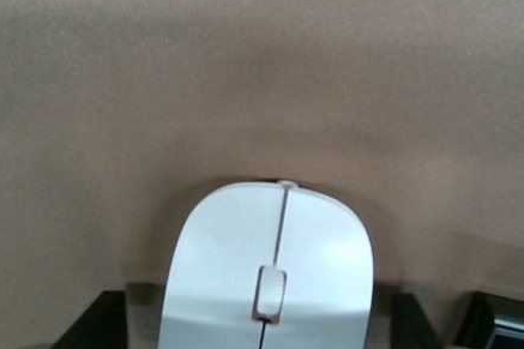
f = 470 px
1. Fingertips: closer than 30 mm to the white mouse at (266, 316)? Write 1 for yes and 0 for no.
0
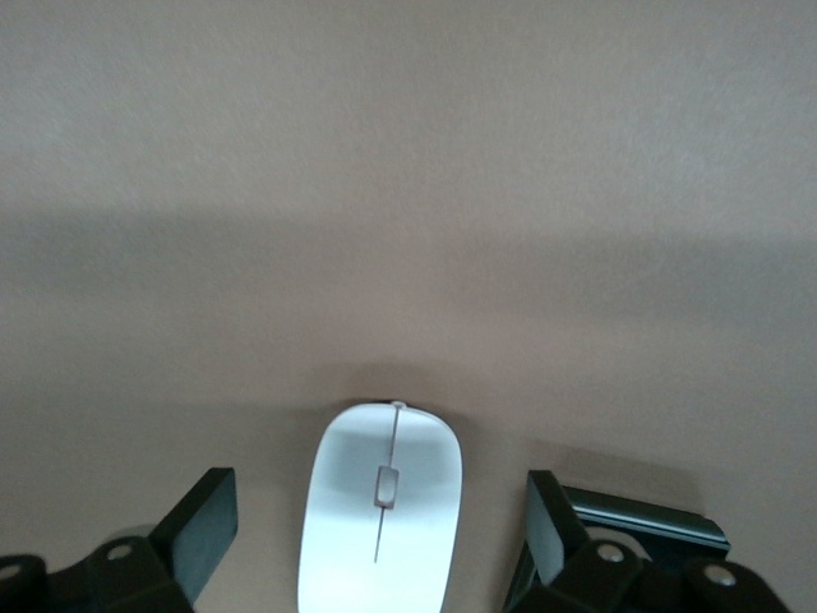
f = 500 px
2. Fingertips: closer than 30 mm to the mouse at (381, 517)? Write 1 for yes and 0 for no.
1
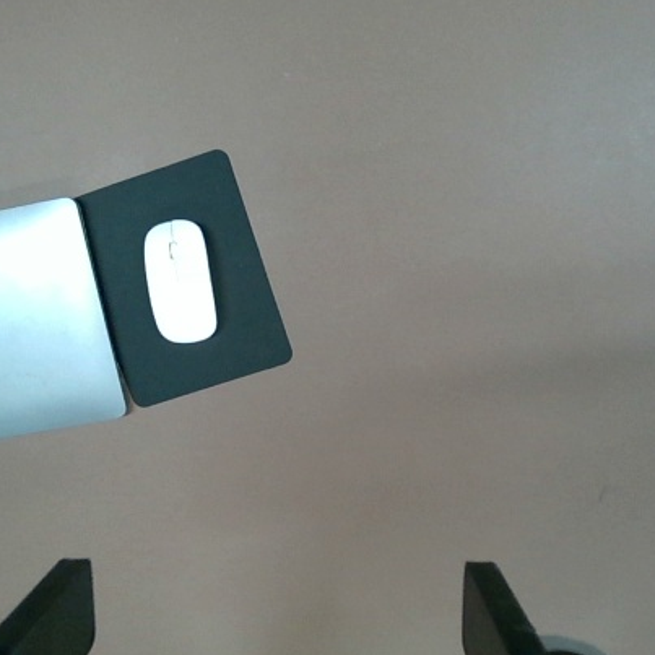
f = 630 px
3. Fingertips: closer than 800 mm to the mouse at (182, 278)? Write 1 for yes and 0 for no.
1
